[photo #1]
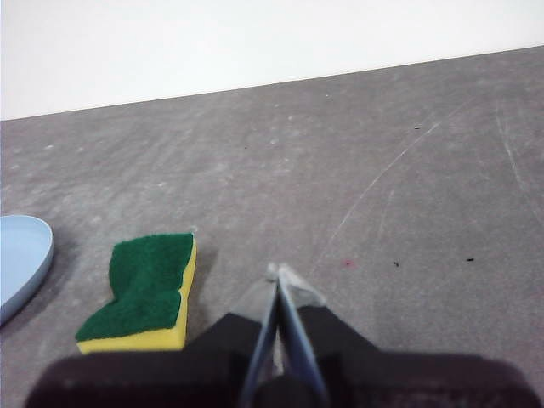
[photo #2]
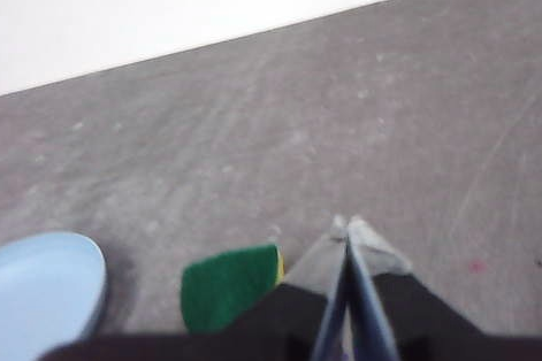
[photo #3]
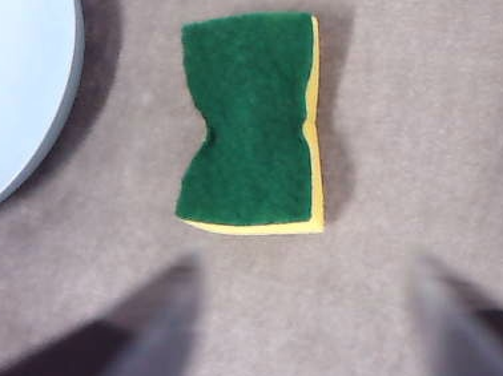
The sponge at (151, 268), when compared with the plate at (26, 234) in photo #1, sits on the right.
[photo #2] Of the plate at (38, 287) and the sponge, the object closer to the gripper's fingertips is the sponge.
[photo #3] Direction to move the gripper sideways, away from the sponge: right.
